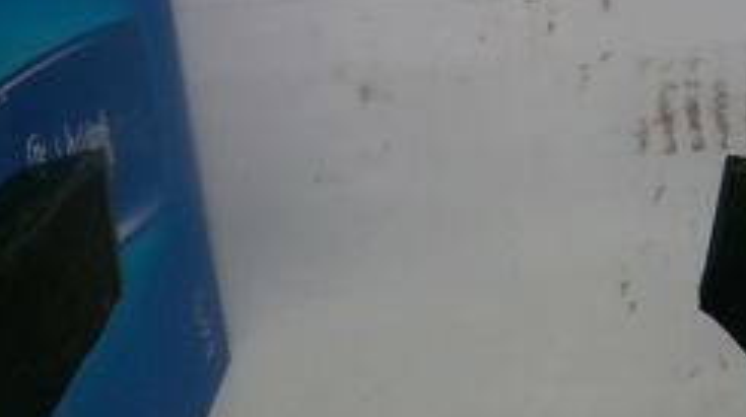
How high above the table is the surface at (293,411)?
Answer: 0 mm
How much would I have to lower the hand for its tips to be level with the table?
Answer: 164 mm
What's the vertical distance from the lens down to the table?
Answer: 273 mm
